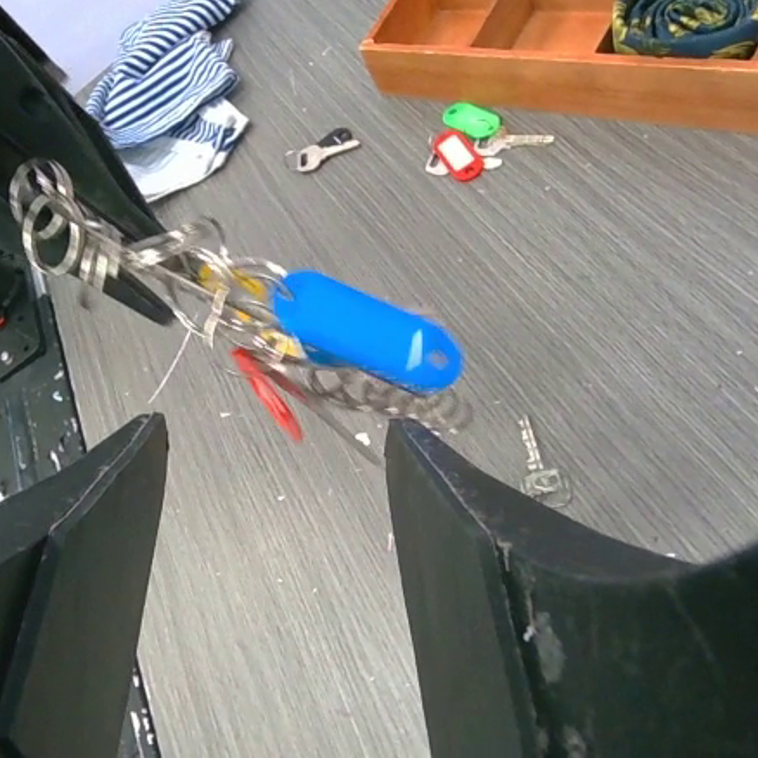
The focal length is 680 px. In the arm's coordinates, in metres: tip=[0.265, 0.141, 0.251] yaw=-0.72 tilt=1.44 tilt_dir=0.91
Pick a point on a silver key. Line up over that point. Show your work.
Silver key: pixel (542, 485)
Spot straight below the gripper: (488, 618)
Offset right in the picture ≈ 0.039 m
Offset up in the picture ≈ 0.062 m
Picture right, in the arm's axes = (cos(yaw), sin(yaw)) = (cos(-0.72), sin(-0.72)) = (0.752, -0.659)
Picture up, in the arm's axes = (-sin(yaw), cos(yaw)) = (0.659, 0.752)
Move = offset right * picture right + offset up * picture up = 0.039 * (0.752, -0.659) + 0.062 * (0.659, 0.752) = (0.070, 0.021) m
New position = tip + move = (0.265, 0.141) + (0.070, 0.021) = (0.335, 0.162) m
Length of the move = sqrt(0.070^2 + 0.021^2) = 0.073 m
Lined up to begin with (within 0.02 m)? 0.073 >= 0.02, so no
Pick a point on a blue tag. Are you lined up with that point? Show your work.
Blue tag: pixel (346, 326)
Spot straight below the gripper: (488, 618)
Offset right in the picture ≈ 0.016 m (as if seen from straight overhead; perspective puts the point's pixel left of the landing spot)
Offset up in the picture ≈ 0.027 m
Picture right, in the arm's axes = (cos(yaw), sin(yaw)) = (cos(-0.72), sin(-0.72)) = (0.752, -0.659)
Picture up, in the arm's axes = (-sin(yaw), cos(yaw)) = (0.659, 0.752)
Move = offset right * picture right + offset up * picture up = 0.016 * (0.752, -0.659) + 0.027 * (0.659, 0.752) = (0.030, 0.010) m
New position = tip + move = (0.265, 0.141) + (0.030, 0.010) = (0.295, 0.151) m
Length of the move = sqrt(0.030^2 + 0.010^2) = 0.032 m
Lined up (within 0.02 m)? 0.032 >= 0.02, so no
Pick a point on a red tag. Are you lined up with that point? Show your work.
Red tag: pixel (457, 153)
Spot straight below the gripper: (488, 618)
Offset right in the picture ≈ 0.029 m (as if seen from straight overhead; perspective puts the point's pixel left of the landing spot)
Offset up in the picture ≈ 0.302 m
Picture right, in the arm's axes = (cos(yaw), sin(yaw)) = (cos(-0.72), sin(-0.72)) = (0.752, -0.659)
Picture up, in the arm's axes = (-sin(yaw), cos(yaw)) = (0.659, 0.752)
Move = offset right * picture right + offset up * picture up = 0.029 * (0.752, -0.659) + 0.302 * (0.659, 0.752) = (0.221, 0.208) m
New position = tip + move = (0.265, 0.141) + (0.221, 0.208) = (0.486, 0.349) m
Length of the move = sqrt(0.221^2 + 0.208^2) = 0.303 m
Lined up (within 0.02 m)? 0.303 >= 0.02, so no
